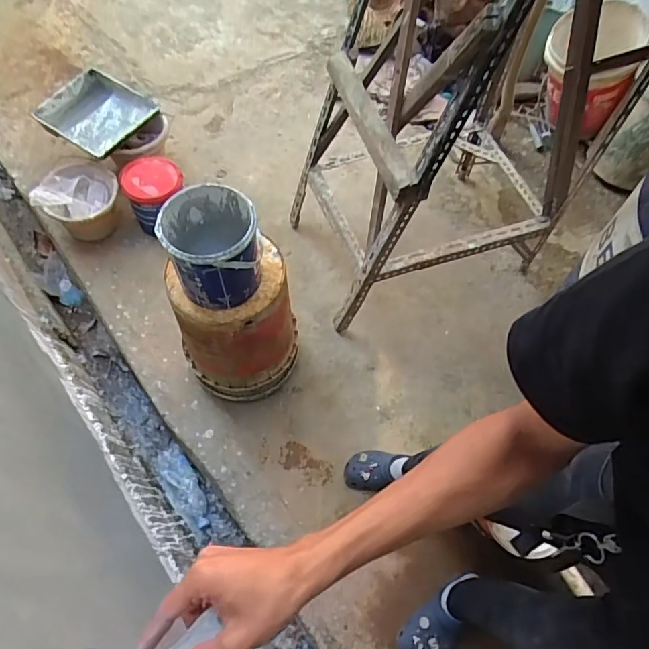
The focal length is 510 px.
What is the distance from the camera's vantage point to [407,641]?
1.201 metres

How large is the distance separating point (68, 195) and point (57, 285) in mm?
312

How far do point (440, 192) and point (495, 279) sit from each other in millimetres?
433

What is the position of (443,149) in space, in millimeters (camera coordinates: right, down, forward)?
(249, -366, 1061)

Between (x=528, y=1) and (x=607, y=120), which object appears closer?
(x=528, y=1)

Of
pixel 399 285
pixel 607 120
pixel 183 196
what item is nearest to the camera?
pixel 183 196

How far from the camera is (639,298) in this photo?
0.909 feet

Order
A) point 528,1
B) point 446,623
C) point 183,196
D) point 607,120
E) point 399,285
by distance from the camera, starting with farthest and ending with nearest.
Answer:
point 607,120 → point 399,285 → point 446,623 → point 183,196 → point 528,1

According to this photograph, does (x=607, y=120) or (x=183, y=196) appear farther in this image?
(x=607, y=120)

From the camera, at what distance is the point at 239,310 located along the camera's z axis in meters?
1.115

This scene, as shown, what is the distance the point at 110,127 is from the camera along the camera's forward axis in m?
1.823

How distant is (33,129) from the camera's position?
2035 mm

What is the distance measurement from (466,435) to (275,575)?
0.203 metres

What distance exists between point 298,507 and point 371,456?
0.241 meters

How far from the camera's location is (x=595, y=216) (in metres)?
2.081

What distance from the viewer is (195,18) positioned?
2.427 metres

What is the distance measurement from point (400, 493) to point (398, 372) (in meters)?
1.188

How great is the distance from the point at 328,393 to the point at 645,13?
1.881 metres

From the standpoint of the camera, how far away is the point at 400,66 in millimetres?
1162

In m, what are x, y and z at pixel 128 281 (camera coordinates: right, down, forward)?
(-0.661, -0.146, 1.711)

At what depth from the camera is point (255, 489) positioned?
1.398 meters

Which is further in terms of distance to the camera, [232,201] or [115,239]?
[115,239]

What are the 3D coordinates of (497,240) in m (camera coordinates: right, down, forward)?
(0.526, -0.255, 1.541)
